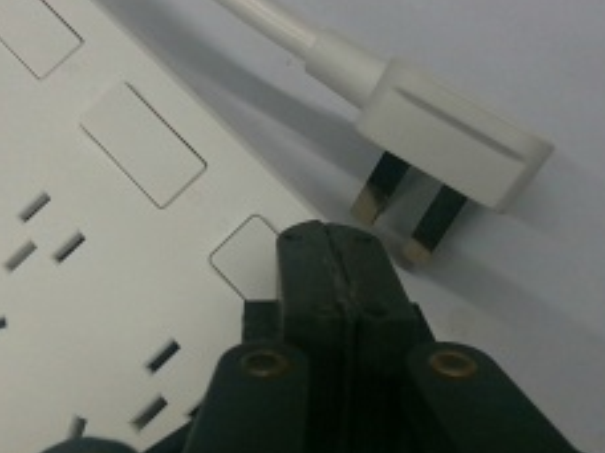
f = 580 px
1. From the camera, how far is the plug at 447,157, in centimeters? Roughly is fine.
11 cm
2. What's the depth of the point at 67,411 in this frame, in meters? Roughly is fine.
0.11 m
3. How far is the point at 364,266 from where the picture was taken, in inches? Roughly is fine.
3 in
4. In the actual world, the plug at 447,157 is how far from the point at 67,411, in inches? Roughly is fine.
3 in
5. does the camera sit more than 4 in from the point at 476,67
yes
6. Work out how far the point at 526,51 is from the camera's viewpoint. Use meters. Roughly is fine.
0.15 m
